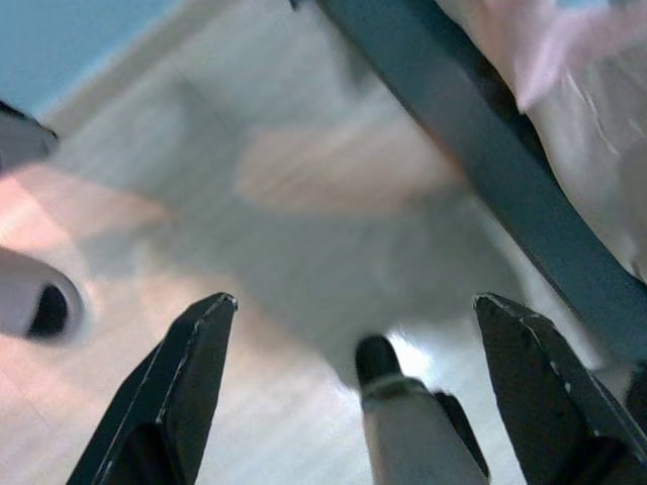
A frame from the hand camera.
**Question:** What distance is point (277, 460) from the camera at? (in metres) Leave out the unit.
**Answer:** 0.621

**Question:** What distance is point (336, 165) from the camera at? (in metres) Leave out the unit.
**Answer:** 0.668

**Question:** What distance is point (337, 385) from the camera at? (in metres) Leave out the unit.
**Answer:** 0.634

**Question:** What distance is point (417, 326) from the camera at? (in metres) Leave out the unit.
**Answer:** 0.645

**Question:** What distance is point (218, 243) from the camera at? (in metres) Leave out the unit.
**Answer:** 0.653

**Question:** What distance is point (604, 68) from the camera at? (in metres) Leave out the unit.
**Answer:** 0.295

